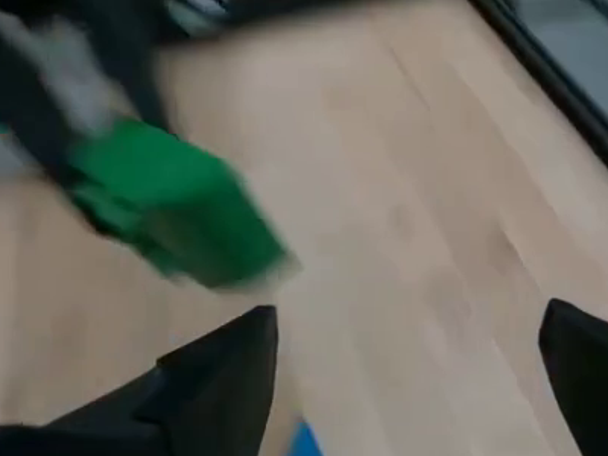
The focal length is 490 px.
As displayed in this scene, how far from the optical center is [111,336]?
1.236 ft

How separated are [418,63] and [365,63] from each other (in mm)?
57

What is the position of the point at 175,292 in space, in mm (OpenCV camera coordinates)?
(-97, 50, 390)

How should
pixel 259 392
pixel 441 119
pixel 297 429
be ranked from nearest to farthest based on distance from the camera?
pixel 259 392 → pixel 297 429 → pixel 441 119

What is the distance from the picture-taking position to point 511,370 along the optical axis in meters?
0.311

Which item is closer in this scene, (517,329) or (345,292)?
(517,329)

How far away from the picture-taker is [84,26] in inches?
5.29

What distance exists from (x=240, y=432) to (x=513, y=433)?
265mm

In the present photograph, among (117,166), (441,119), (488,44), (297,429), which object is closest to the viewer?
(117,166)

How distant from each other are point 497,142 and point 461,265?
0.139 m

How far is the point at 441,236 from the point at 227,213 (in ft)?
1.002

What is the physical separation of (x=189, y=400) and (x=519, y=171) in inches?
15.90

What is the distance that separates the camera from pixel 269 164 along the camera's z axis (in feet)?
1.500

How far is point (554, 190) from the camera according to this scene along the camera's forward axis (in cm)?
39.0

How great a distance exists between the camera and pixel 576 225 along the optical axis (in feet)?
1.204

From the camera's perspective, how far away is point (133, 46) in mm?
134

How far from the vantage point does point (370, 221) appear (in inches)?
15.80

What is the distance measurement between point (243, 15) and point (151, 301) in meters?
0.369

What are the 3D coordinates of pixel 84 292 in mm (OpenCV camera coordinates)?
(-169, 51, 404)

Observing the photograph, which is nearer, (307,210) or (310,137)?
(307,210)

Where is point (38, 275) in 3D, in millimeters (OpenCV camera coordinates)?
(-211, 39, 421)

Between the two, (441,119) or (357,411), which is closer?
(357,411)

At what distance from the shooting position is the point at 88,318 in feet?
1.276
